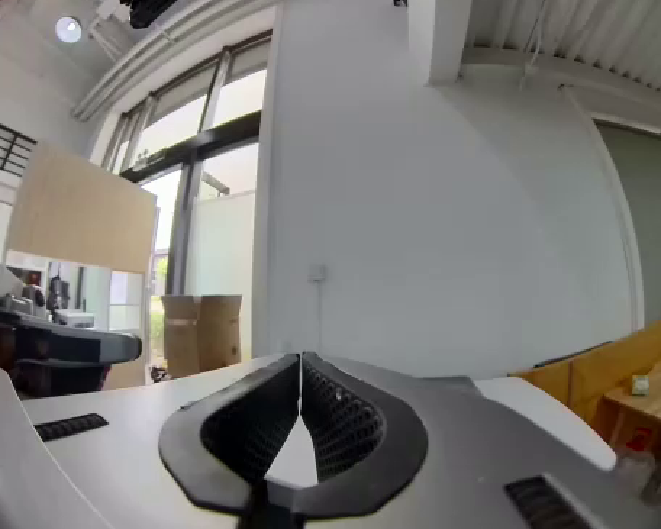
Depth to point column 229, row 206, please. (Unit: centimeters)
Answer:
~168.0 centimeters
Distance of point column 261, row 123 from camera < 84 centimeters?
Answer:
nope
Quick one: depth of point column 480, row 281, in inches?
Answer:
~38.0 inches
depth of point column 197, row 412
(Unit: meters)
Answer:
~0.054 meters
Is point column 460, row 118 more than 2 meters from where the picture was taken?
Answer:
nope
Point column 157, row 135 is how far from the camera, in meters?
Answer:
~2.228 meters
